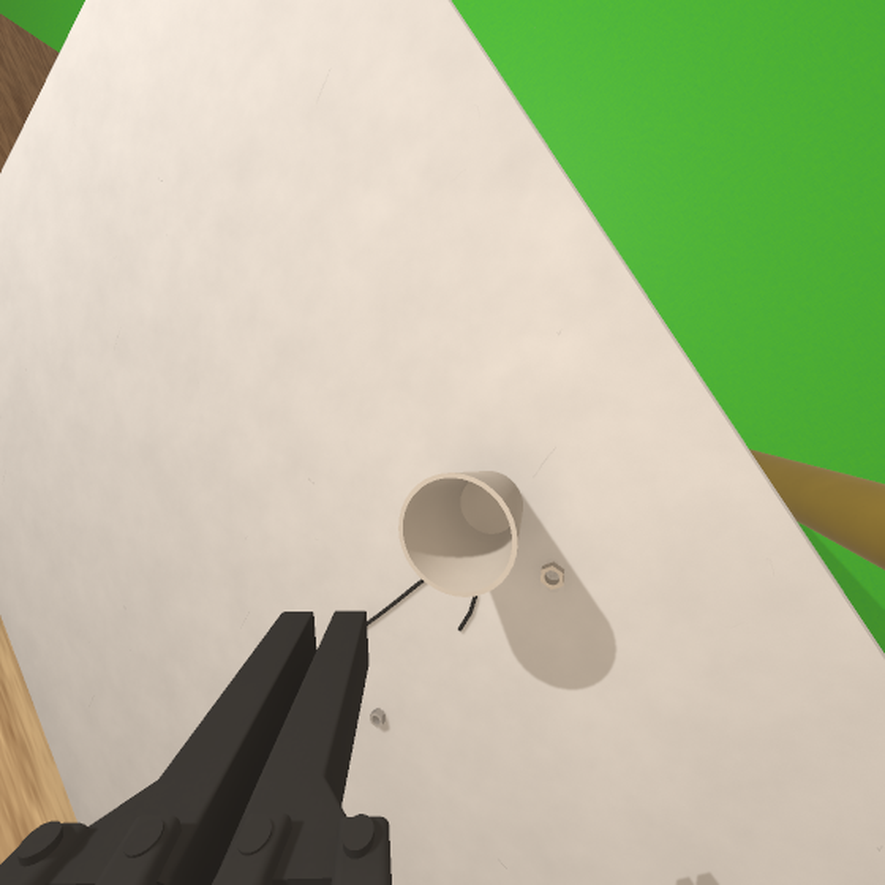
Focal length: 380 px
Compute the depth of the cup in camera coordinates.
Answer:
290mm
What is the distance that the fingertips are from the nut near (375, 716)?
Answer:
314mm
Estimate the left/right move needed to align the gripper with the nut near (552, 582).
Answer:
119mm to the right
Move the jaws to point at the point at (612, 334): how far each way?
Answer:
152mm to the right; 108mm up
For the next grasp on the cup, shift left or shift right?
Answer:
right
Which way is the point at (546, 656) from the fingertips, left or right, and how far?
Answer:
117mm to the right
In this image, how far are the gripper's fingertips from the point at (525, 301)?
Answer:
249mm
